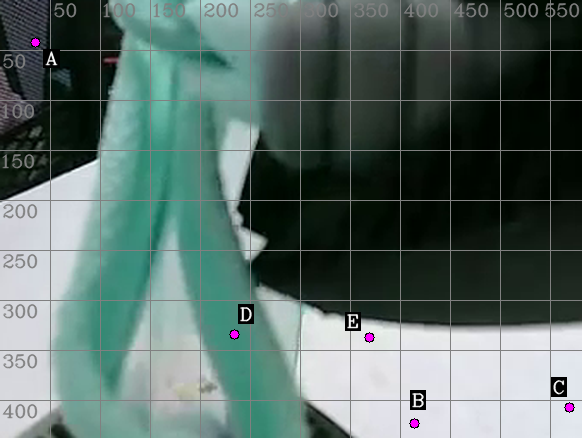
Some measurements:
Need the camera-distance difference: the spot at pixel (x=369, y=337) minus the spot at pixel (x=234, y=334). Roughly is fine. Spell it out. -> twenty-eight centimetres
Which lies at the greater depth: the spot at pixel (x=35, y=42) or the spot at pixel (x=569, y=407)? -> the spot at pixel (x=35, y=42)
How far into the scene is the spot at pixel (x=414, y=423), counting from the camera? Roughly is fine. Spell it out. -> thirty-two centimetres
